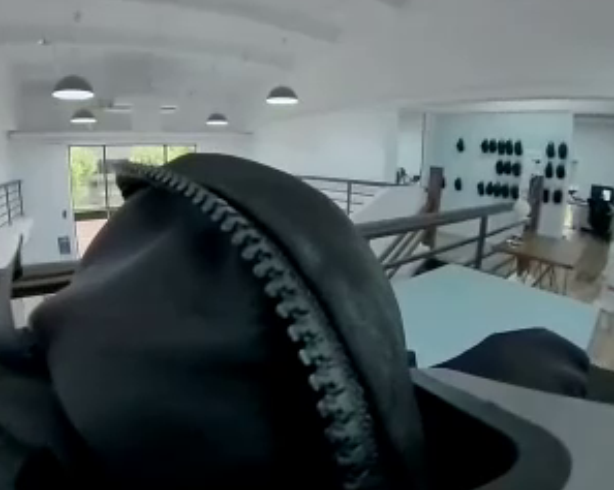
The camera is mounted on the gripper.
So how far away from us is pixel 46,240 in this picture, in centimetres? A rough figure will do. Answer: The camera is 552 centimetres from pixel 46,240.
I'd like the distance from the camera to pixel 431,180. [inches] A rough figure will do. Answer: Depth: 173 inches.
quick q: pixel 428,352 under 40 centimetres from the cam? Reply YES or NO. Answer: NO
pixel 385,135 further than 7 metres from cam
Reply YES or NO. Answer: NO
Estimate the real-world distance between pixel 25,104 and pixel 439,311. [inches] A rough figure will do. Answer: Straight line: 285 inches.
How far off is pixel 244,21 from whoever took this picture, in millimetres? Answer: Pixel 244,21 sits about 4030 millimetres away.
